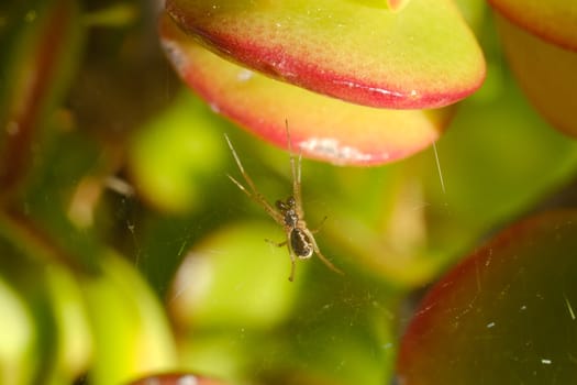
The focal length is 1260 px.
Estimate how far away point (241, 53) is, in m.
0.091
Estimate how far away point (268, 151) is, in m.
0.111
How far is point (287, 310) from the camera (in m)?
0.112
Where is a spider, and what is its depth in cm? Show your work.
Pixel: (286, 212)
Opposite edges: (225, 134), (339, 273)
Size in pixels = sqrt((339 - 225)^2 + (273 - 134)^2) = 180 px
Actual size ≈ 1.5 cm
Distance = focal length * actual size / size in pixels = 1260 * 1.5 / 180 = 10.5 cm
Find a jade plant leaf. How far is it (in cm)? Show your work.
Pixel: (301, 110)
Opposite edges: (165, 48), (422, 147)
Size in pixels = sqrt((422 - 165)^2 + (147 - 48)^2) = 275 px
Actual size ≈ 2.3 cm
Distance = focal length * actual size / size in pixels = 1260 * 2.3 / 275 = 10.5 cm
